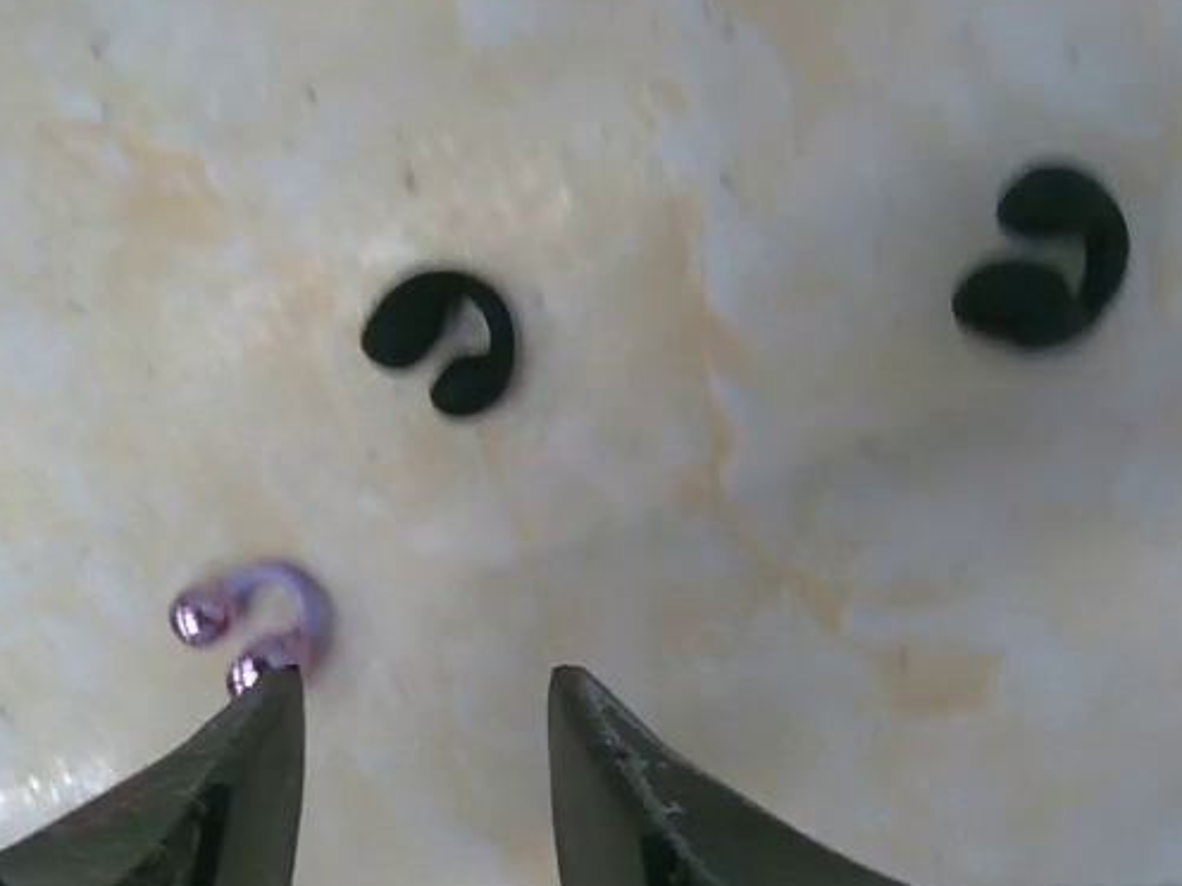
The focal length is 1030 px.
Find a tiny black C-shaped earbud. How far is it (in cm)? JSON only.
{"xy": [1018, 303], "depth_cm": 15.1}
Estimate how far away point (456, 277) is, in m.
0.17
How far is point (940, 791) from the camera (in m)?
0.18
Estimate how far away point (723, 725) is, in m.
0.19
